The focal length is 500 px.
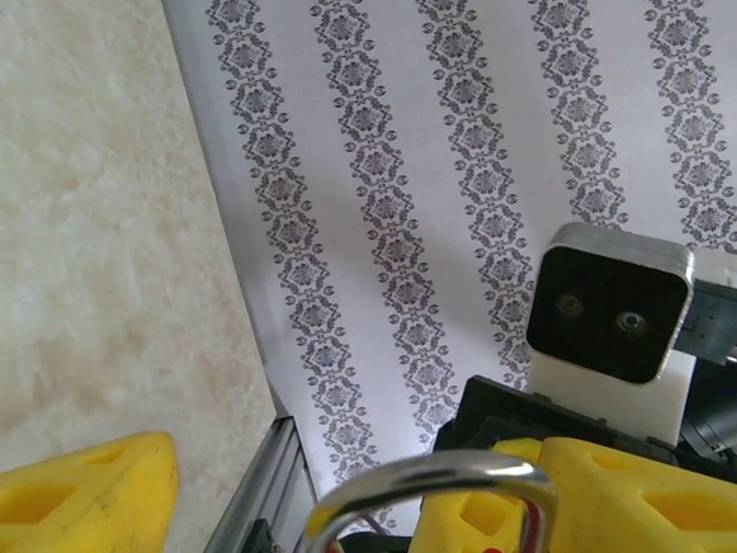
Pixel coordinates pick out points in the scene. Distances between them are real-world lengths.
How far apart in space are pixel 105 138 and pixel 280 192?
0.300m

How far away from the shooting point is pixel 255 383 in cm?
59.1

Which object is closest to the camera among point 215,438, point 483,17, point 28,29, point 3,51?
point 3,51

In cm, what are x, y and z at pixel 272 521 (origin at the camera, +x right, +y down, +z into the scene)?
(-10.4, 26.4, 53.1)

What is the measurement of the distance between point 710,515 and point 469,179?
2.033 ft

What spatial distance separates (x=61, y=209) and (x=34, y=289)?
64mm

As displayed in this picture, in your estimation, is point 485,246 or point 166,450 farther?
point 485,246

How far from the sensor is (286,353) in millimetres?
698

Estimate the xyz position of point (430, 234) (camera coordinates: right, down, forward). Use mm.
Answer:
(83, -57, 674)

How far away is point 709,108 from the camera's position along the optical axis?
0.640 metres

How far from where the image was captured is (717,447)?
21.8 cm

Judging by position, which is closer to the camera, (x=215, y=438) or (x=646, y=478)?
(x=646, y=478)

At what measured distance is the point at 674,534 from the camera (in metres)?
0.061

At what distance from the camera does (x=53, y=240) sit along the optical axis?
29.5 cm

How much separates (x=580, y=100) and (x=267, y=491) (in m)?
0.608

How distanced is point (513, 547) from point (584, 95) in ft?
2.122

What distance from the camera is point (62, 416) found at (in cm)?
26.6

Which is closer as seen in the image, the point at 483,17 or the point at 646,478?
the point at 646,478

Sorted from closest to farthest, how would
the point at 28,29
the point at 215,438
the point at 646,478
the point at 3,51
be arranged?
the point at 646,478
the point at 3,51
the point at 28,29
the point at 215,438

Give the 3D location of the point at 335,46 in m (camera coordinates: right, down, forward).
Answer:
(-0.043, -0.299, 0.646)

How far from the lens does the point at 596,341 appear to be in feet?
0.530

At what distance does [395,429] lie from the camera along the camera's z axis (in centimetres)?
71.2

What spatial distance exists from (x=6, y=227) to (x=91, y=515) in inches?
10.09
